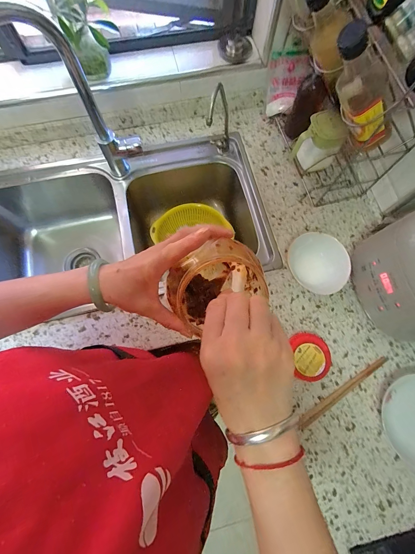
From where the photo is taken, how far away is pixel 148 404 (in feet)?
1.056

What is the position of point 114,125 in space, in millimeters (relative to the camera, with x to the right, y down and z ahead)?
(-246, -399, 672)

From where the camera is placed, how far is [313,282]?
0.553 metres

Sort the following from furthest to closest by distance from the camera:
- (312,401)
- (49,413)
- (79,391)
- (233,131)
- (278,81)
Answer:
(233,131) > (278,81) > (312,401) > (79,391) > (49,413)

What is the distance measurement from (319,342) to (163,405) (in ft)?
1.161

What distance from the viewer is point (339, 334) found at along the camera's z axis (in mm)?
558

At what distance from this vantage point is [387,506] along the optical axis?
473mm

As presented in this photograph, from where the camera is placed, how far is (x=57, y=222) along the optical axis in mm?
798

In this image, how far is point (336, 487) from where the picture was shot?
48.0cm

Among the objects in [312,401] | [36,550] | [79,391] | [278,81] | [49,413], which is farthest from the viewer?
[278,81]

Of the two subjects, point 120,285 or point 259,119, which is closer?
point 120,285

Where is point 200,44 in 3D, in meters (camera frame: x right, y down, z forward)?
(-0.016, -0.588, 0.643)

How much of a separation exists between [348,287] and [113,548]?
0.589 m

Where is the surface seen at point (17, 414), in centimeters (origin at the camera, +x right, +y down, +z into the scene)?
(-14.5, 10.4, 19.3)

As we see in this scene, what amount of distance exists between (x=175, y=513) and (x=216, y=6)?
1.009 meters

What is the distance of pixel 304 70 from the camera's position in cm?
59.7

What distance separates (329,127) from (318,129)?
22 millimetres

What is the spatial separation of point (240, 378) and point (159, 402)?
20.0cm

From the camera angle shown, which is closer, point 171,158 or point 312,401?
point 312,401

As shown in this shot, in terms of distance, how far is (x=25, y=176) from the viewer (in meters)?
0.642

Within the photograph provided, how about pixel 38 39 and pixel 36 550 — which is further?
pixel 38 39

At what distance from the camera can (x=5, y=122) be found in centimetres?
60.8

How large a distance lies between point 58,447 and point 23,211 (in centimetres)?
73.9
